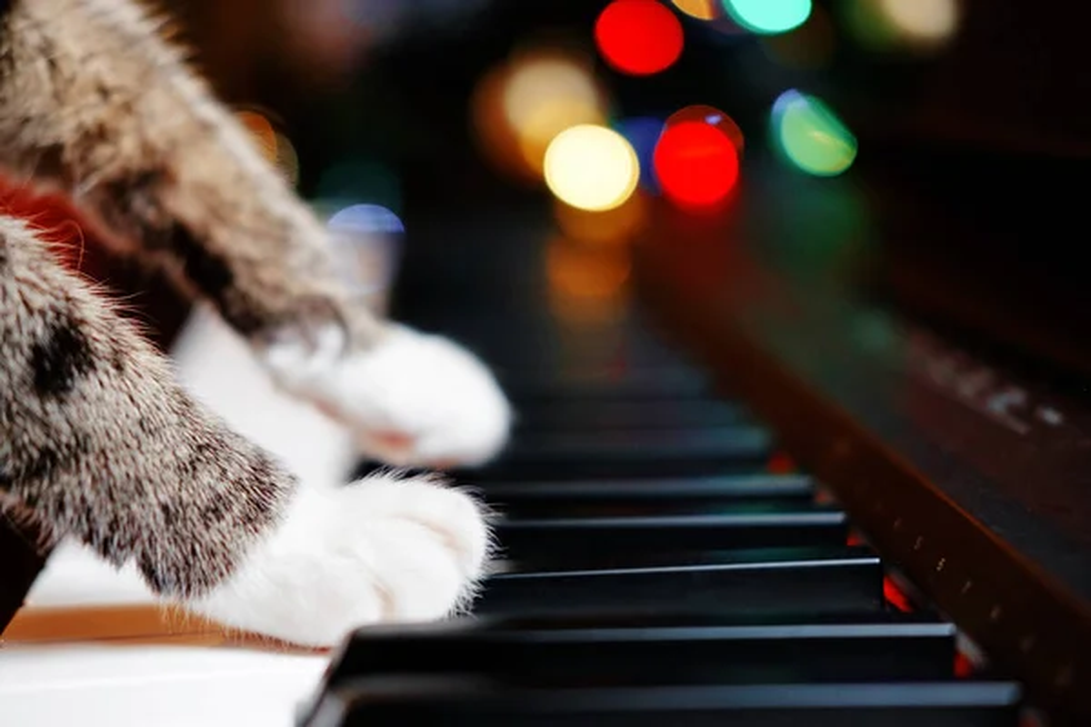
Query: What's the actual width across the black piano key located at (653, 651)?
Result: 8mm
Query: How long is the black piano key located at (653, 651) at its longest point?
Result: 90mm
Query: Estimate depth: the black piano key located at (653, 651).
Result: 276mm
